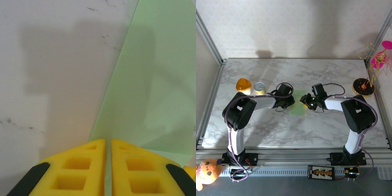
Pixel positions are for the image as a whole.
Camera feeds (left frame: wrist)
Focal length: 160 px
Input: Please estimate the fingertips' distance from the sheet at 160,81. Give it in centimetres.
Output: About 5.5 centimeters
